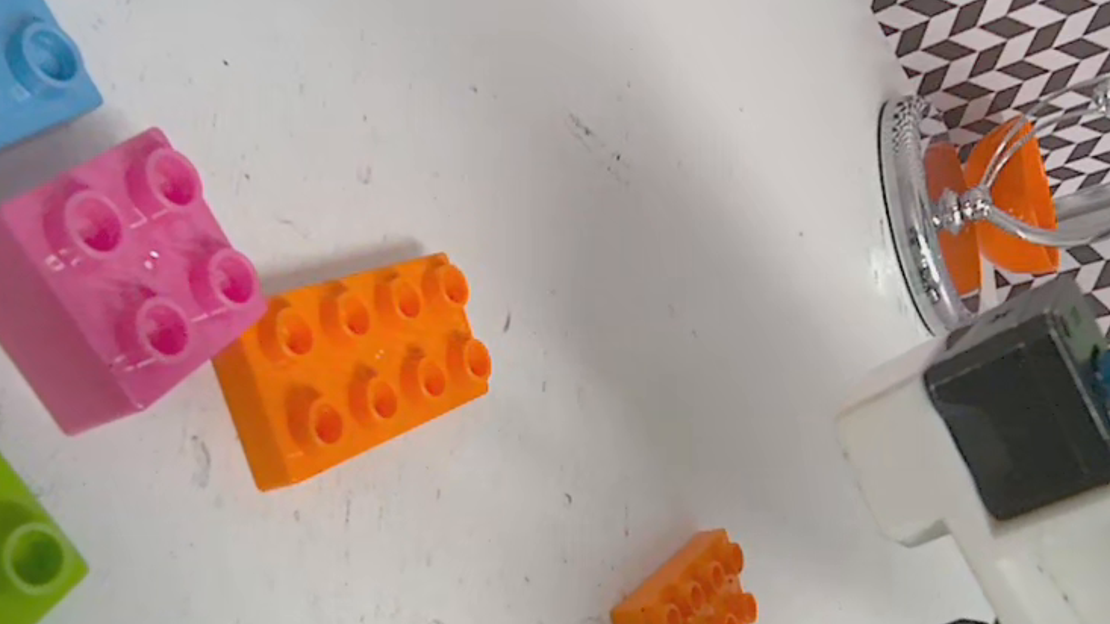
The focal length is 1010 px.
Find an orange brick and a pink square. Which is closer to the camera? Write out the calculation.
Orange brick: pixel (362, 352), depth ≈ 21.0 cm
Pink square: pixel (99, 270), depth ≈ 15.2 cm
Depths: 15.2 < 21.0
Closer: pink square
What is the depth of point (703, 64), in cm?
41.7
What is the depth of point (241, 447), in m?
0.192
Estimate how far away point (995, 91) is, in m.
0.745
